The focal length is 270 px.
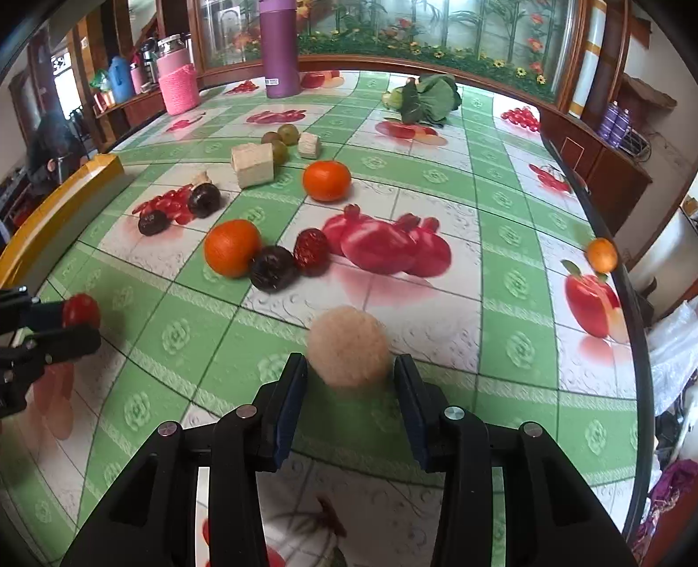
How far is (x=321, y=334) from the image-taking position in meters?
0.107

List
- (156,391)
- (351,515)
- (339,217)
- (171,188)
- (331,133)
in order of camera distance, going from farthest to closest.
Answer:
(331,133)
(171,188)
(339,217)
(156,391)
(351,515)

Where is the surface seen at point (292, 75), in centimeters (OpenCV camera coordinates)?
(-9.8, -36.2, 36.0)

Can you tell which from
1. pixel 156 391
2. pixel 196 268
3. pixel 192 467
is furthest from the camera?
pixel 196 268

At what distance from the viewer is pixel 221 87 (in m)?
0.477

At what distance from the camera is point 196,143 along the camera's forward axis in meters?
0.282

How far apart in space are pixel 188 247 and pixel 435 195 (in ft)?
0.649

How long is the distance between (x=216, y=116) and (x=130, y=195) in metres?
0.220

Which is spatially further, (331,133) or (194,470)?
(331,133)

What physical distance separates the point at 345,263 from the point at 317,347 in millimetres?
71

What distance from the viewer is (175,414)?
10.4 cm

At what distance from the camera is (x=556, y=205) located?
221 millimetres

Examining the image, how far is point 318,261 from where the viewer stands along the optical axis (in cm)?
14.9

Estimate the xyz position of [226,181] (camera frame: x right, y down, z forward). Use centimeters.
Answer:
(-11.3, -9.5, 21.9)

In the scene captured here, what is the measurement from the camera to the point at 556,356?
12.7 centimetres

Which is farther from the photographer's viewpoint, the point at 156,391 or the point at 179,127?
the point at 179,127

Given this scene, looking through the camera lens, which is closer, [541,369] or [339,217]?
[541,369]

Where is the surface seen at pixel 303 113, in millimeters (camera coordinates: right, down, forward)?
(-64, -242, 326)

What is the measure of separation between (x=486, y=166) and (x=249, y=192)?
0.803 ft

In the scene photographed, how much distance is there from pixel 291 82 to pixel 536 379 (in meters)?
0.519

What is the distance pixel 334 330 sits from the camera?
0.106 m

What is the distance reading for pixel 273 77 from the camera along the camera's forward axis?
14.00 inches

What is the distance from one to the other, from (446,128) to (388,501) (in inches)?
15.50
